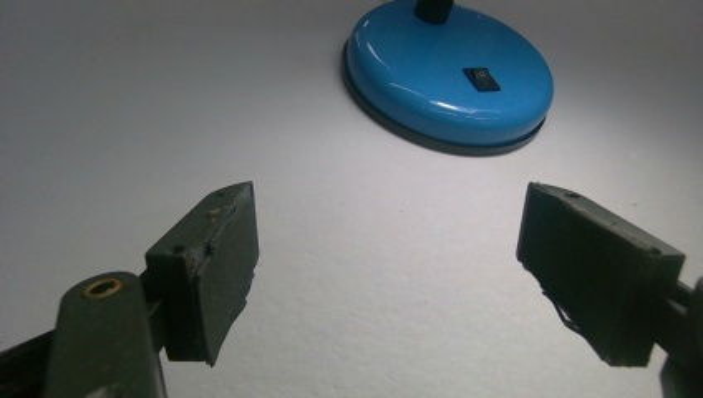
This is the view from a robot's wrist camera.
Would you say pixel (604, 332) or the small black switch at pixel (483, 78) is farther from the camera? The small black switch at pixel (483, 78).
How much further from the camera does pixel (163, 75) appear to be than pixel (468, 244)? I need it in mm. ~38 mm.
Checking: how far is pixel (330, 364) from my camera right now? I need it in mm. ~130 mm.
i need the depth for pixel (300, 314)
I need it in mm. ~139 mm.
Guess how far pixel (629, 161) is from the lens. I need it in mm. ~230 mm.
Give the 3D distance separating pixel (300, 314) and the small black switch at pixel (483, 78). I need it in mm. ~168 mm.
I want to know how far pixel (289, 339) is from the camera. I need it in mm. ~133 mm.
